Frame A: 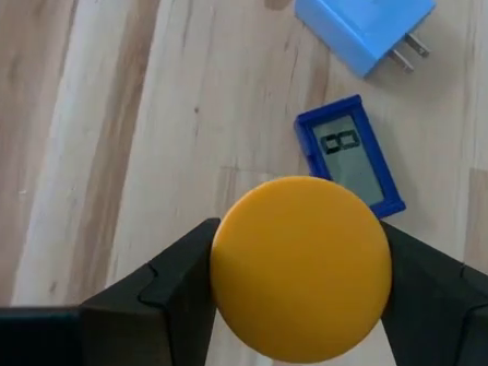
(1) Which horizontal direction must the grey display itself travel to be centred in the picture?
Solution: Left.
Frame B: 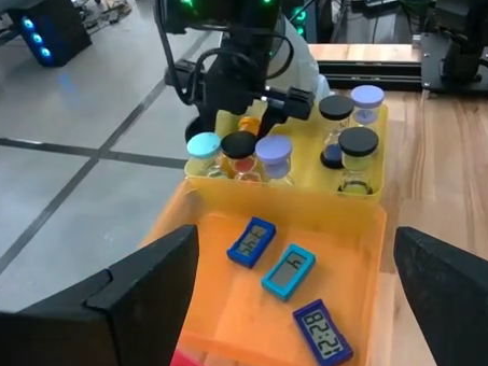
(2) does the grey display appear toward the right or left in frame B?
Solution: Right.
